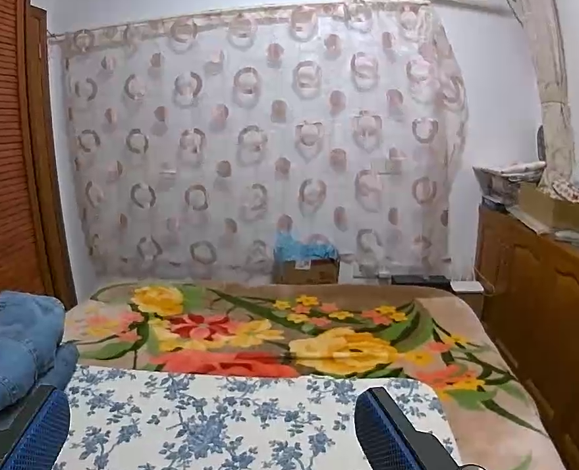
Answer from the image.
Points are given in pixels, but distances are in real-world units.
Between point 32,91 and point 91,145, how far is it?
Just about 912 millimetres.
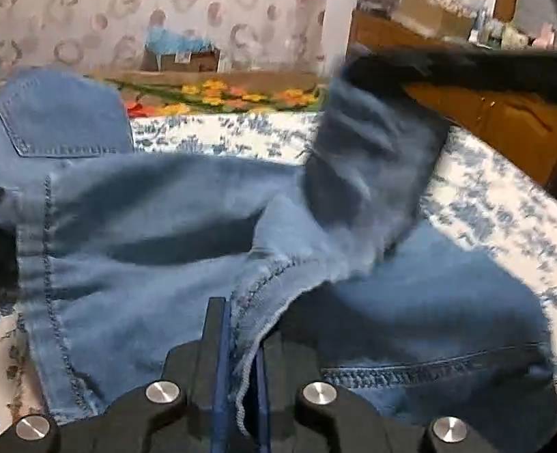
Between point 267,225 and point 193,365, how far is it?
Just about 79 millimetres.
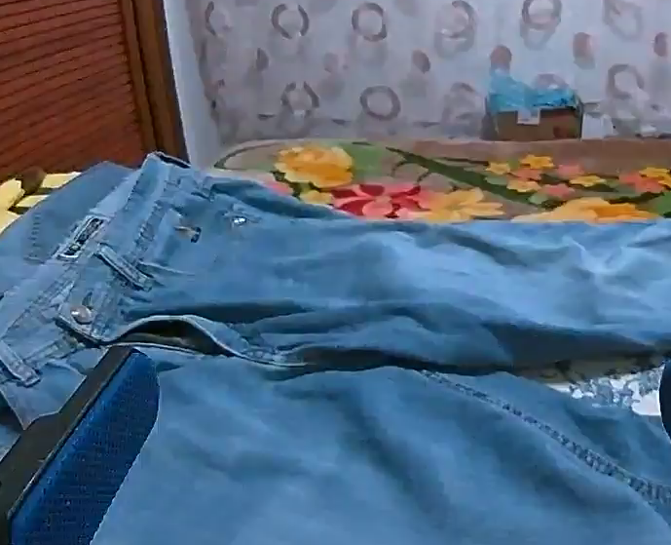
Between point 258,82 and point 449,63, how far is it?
Just about 760 millimetres.
